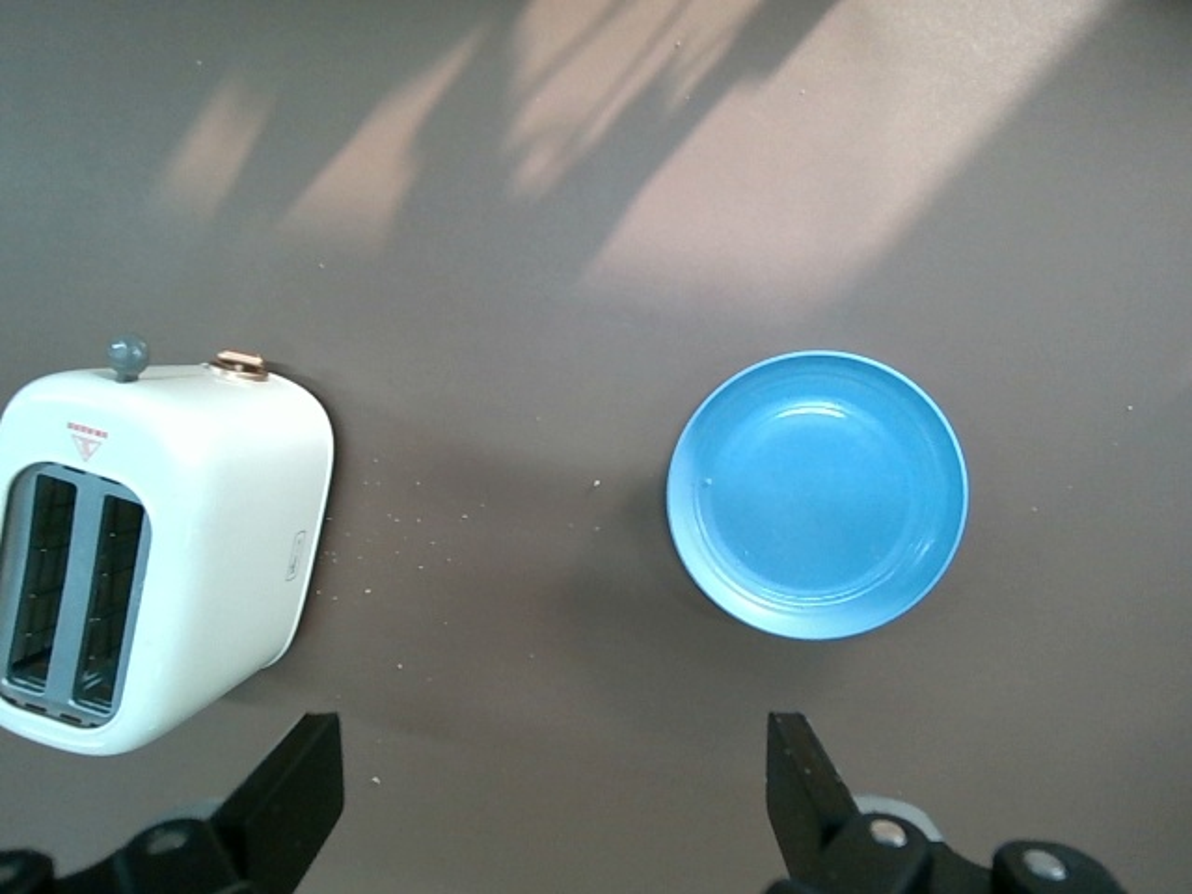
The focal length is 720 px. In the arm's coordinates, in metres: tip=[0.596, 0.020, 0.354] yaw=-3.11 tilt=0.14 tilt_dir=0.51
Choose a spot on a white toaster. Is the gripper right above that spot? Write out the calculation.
White toaster: pixel (162, 488)
Where the gripper would land: (652, 462)
Offset right in the image ≈ -0.255 m
Offset up in the image ≈ 0.014 m (measured in the arm's xy plane; from this camera angle, the point appears below the landing spot)
Image right, in the arm's axes = (cos(yaw), sin(yaw)) = (cos(-3.11), sin(-3.11)) = (-1.000, -0.032)
Image up, in the arm's axes = (-sin(yaw), cos(yaw)) = (0.032, -1.000)
Move = offset right * image right + offset up * image up = -0.255 * (-1.000, -0.032) + 0.014 * (0.032, -1.000) = (0.255, -0.006) m
Goal = tip + move = (0.596, 0.020) + (0.255, -0.006) = (0.851, 0.014) m
Distance to move = sqrt(0.255^2 + (-0.006)^2) = 0.255 m
Lined up (within 0.02 m)? 0.255 >= 0.02, so no
